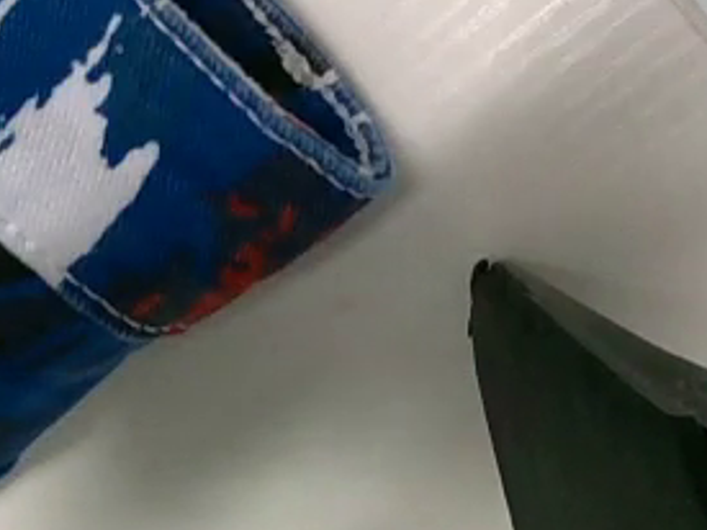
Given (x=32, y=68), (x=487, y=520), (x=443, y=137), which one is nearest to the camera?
(x=32, y=68)

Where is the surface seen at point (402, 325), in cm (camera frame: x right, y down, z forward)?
(0.7, 0.9, 16.5)

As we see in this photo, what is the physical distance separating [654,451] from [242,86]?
7.1cm

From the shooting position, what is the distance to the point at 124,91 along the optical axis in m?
0.134

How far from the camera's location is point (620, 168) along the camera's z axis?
149 millimetres

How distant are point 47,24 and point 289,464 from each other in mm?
89

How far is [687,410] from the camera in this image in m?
0.095

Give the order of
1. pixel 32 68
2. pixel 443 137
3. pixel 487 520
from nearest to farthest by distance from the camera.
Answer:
1. pixel 32 68
2. pixel 443 137
3. pixel 487 520

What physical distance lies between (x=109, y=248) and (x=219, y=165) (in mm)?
20

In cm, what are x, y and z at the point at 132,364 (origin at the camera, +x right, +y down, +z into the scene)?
(-4.0, 1.8, 18.1)

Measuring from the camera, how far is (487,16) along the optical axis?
14.4 centimetres

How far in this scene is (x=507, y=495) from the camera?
0.141 meters

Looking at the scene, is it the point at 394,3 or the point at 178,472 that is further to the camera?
the point at 178,472

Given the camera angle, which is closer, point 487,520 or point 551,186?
point 551,186

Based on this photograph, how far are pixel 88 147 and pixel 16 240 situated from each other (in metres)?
0.017

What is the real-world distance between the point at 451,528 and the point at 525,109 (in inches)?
2.87

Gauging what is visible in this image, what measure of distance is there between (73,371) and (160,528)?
5.5cm

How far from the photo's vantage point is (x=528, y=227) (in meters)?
0.155

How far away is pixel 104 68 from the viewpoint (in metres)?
0.132

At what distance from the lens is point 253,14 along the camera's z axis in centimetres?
14.1

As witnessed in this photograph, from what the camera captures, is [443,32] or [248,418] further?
[248,418]

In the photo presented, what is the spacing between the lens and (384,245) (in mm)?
161

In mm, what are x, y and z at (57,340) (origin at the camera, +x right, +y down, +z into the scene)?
(-43, 11, 147)
